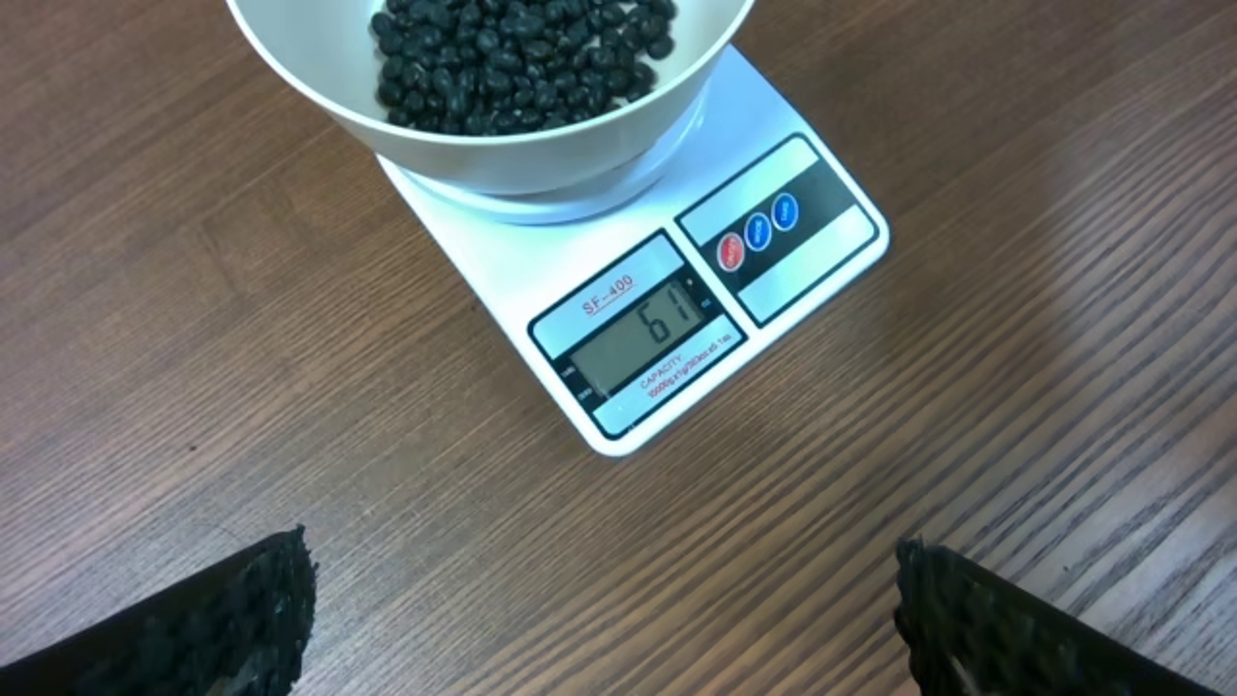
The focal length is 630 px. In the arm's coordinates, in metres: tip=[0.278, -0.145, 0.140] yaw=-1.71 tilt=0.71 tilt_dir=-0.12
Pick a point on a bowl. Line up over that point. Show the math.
Bowl: pixel (312, 37)
Where the gripper would land: (623, 537)
Error right in the image ≈ -0.109 m
Error up in the image ≈ 0.165 m
Image right, in the arm's axes = (cos(yaw), sin(yaw)) = (cos(-1.71), sin(-1.71)) = (-0.139, -0.990)
Image up, in the arm's axes = (-sin(yaw), cos(yaw)) = (0.990, -0.139)
Move = error right * image right + error up * image up = -0.109 * (-0.139, -0.990) + 0.165 * (0.990, -0.139) = (0.179, 0.085) m
Goal = tip + move = (0.278, -0.145) + (0.179, 0.085) = (0.457, -0.060) m
Length of the move = sqrt(0.179^2 + 0.085^2) = 0.198 m
Lined up already (within 0.02 m)? 0.198 >= 0.02, so no
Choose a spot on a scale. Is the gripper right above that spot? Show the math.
Scale: pixel (646, 271)
Where the gripper would land: (623, 537)
Error right in the image ≈ 0.008 m
Error up in the image ≈ 0.100 m
Image right, in the arm's axes = (cos(yaw), sin(yaw)) = (cos(-1.71), sin(-1.71)) = (-0.139, -0.990)
Image up, in the arm's axes = (-sin(yaw), cos(yaw)) = (0.990, -0.139)
Move = error right * image right + error up * image up = 0.008 * (-0.139, -0.990) + 0.100 * (0.990, -0.139) = (0.098, -0.022) m
Goal = tip + move = (0.278, -0.145) + (0.098, -0.022) = (0.376, -0.167) m
Length of the move = sqrt(0.098^2 + (-0.022)^2) = 0.100 m
Lined up (within 0.02 m)? 0.100 >= 0.02, so no
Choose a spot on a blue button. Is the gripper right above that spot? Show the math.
Blue button: pixel (787, 203)
Where the gripper would land: (623, 537)
Error right in the image ≈ 0.065 m
Error up in the image ≈ 0.131 m
Image right, in the arm's axes = (cos(yaw), sin(yaw)) = (cos(-1.71), sin(-1.71)) = (-0.139, -0.990)
Image up, in the arm's axes = (-sin(yaw), cos(yaw)) = (0.990, -0.139)
Move = error right * image right + error up * image up = 0.065 * (-0.139, -0.990) + 0.131 * (0.990, -0.139) = (0.121, -0.083) m
Goal = tip + move = (0.278, -0.145) + (0.121, -0.083) = (0.399, -0.228) m
Length of the move = sqrt(0.121^2 + (-0.083)^2) = 0.147 m
Lined up (within 0.02 m)? 0.147 >= 0.02, so no
